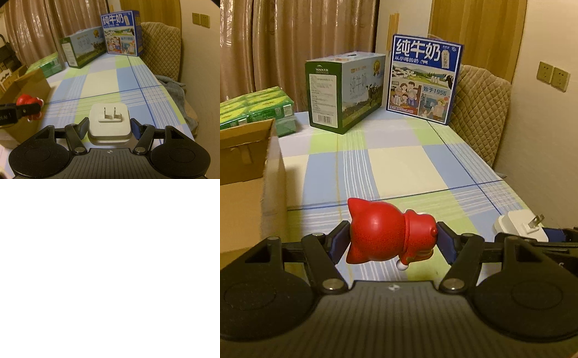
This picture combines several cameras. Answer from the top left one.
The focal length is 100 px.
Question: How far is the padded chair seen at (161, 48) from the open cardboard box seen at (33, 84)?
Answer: About 31.5 inches

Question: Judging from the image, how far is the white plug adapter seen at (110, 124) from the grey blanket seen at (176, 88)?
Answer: About 27.3 inches

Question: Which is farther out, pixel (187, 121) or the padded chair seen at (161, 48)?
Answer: The padded chair seen at (161, 48)

